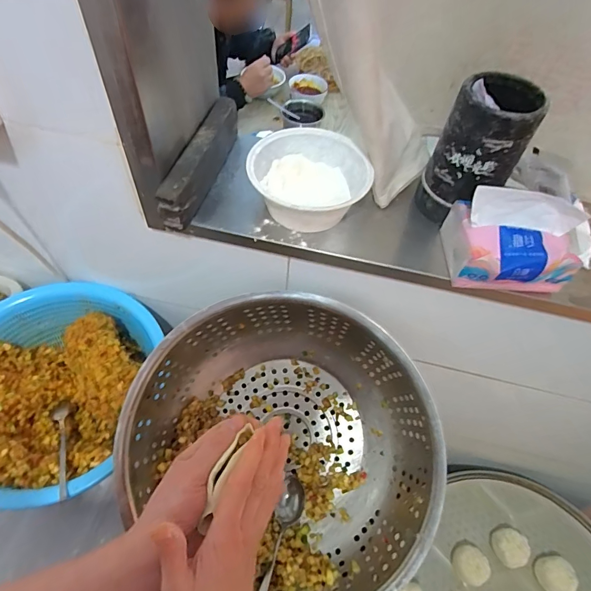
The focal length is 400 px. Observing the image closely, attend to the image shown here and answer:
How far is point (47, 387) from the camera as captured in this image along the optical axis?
2.103 feet

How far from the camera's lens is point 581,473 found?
2.860 ft

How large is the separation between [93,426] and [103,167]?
469mm

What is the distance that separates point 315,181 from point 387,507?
444 millimetres

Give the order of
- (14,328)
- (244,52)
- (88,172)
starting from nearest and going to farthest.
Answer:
(14,328)
(88,172)
(244,52)

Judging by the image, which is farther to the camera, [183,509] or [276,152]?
[276,152]

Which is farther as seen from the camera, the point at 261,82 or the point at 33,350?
the point at 261,82

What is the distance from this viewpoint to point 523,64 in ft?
1.438

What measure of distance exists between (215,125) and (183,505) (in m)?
0.425

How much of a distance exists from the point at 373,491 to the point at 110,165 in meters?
0.722

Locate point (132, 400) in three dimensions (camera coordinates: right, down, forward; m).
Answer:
(-0.209, 0.135, 0.516)

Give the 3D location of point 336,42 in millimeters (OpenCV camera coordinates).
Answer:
(38, -234, 371)

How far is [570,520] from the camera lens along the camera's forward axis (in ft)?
2.851

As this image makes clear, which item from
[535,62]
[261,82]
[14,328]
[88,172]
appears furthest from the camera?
[261,82]

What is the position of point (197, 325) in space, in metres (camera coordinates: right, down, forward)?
(-0.130, 0.039, 0.534)

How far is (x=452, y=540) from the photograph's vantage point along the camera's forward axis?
0.839m

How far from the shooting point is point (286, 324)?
589 millimetres

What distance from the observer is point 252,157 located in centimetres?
46.8

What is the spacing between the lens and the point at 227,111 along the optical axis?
523 mm

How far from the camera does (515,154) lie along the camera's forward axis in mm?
427

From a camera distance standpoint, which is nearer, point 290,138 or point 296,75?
point 290,138

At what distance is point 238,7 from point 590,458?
1.443m

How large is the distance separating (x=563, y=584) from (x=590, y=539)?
0.467ft
